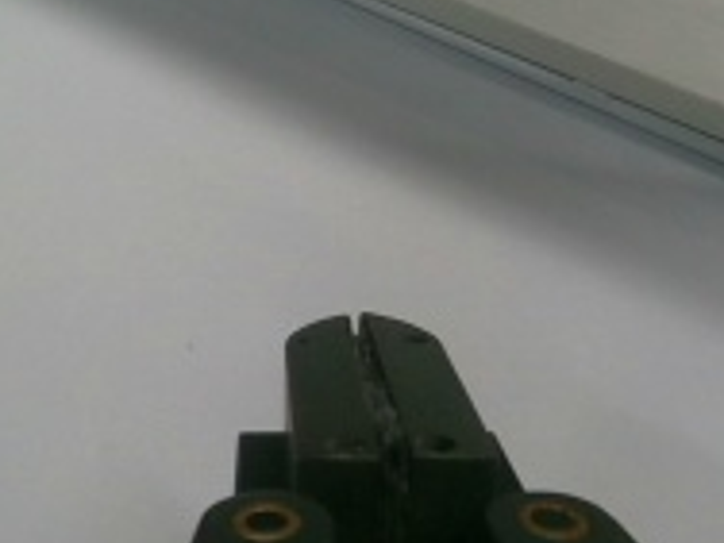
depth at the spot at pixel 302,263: 0.195m.
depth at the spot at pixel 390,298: 0.189m.
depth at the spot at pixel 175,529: 0.160m.
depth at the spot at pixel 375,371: 0.101m.
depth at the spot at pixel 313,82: 0.228m.
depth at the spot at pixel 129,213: 0.205m.
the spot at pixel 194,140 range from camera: 0.218m.
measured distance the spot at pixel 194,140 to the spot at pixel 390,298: 0.070m.
